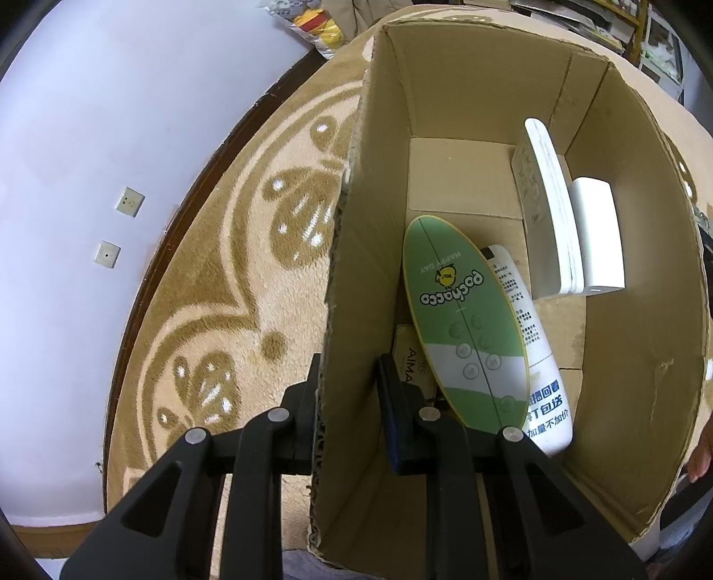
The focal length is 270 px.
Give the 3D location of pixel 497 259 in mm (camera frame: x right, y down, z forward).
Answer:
(87, -19, 148)

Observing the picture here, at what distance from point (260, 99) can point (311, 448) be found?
115.9 centimetres

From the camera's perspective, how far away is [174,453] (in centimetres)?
5.3

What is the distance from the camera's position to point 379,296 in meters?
0.12

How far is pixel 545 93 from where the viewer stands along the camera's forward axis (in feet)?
0.35

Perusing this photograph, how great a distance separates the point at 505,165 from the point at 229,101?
39.65 inches

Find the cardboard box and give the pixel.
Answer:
(624, 312)

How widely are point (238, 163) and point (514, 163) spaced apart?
28.3 cm

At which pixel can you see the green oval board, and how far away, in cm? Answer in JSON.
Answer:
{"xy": [464, 330], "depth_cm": 14.0}

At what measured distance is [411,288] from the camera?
0.16m

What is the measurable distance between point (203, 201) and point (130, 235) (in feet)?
1.03

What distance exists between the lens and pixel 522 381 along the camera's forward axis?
120 mm

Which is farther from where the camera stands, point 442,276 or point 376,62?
point 442,276

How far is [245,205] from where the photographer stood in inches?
9.85

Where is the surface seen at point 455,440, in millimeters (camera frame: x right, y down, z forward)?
(28, 41, 64)

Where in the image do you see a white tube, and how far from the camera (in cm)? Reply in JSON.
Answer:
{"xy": [530, 339], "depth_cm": 12.7}

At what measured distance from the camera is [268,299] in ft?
0.70

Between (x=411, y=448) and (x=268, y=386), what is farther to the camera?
(x=268, y=386)

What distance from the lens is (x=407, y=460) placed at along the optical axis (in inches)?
2.47

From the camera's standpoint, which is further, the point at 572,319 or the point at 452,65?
the point at 572,319
